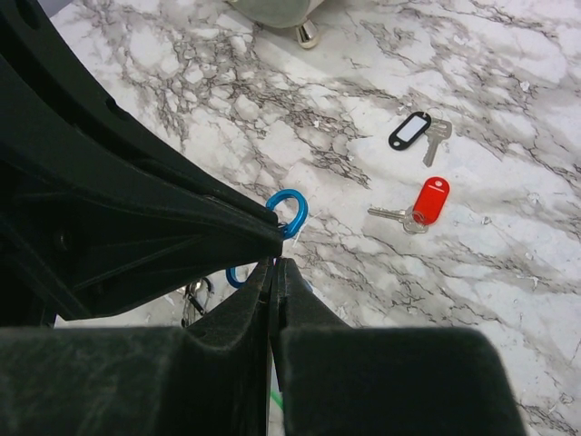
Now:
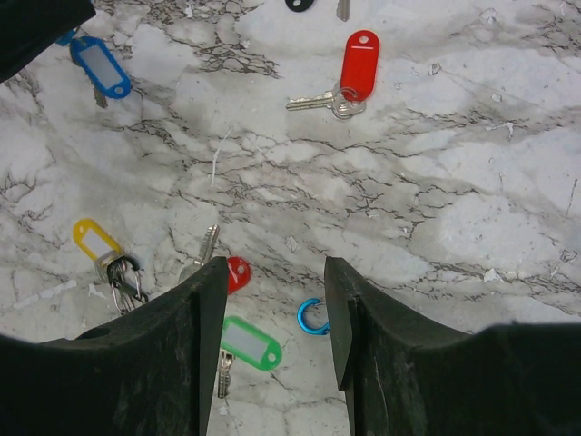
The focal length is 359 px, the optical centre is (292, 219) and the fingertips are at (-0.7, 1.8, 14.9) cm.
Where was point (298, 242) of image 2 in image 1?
[346, 313]
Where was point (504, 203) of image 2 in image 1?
[520, 338]
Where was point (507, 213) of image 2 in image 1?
[520, 346]
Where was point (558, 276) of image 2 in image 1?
[555, 414]
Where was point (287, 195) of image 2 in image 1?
[348, 274]
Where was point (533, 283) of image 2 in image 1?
[532, 413]
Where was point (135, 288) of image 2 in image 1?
[201, 305]
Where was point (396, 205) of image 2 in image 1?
[432, 310]
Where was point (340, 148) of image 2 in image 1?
[400, 253]
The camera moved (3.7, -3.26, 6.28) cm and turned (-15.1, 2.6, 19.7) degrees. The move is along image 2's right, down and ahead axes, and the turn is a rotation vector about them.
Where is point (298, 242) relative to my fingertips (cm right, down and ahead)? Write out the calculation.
Match in image 1: (346, 313)
Lens distortion: small
With the camera's turn undone = (346, 313) rotated by (15.1, -2.6, -19.7) degrees = (340, 198)
Disparity in y = 198 - 242 = -44 px
Pixels from centre = 198 - 219 = -21 px
Depth = (focal length * move down - pixels from centre * move ahead) / disparity = (359 * (-3.26) - (-21) * 6.28) / (-44) = (-1170.34 - (-131.88)) / (-44) = -1038.46 / (-44) = 23.6 cm
Right of the camera = (x - centre x) * depth / focal length = (298 - 292) * 23.6 / 359 = 0.4 cm
Down from the camera = (y - centre y) * depth / focal length = (242 - 219) * 23.6 / 359 = 1.5 cm
Offset = (right, down, depth) - fingertips = (0.4, 1.5, 23.6) - (-0.7, 1.8, 14.9) = (1.1, -0.3, 8.7) cm
If I closed now, would that point be between the fingertips? no
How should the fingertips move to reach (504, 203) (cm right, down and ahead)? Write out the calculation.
Match in image 1: (520, 338)
Lens distortion: small
With the camera's turn undone = (520, 338) rotated by (15.1, -2.6, -19.7) degrees = (503, 164)
Disparity in y = 164 - 203 = -39 px
Pixels from centre = 164 - 219 = -55 px
Depth = (focal length * move down - pixels from centre * move ahead) / disparity = (359 * (-3.26) - (-55) * 6.28) / (-39) = (-1170.34 - (-345.4)) / (-39) = -824.94 / (-39) = 21.2 cm
Right of the camera ≈ 12.7 cm
Down from the camera ≈ -0.9 cm
Offset = (right, down, depth) - fingertips = (12.7, -0.9, 21.2) - (-0.7, 1.8, 14.9) = (13.4, -2.7, 6.3) cm
If I closed now, would that point be between the fingertips? no
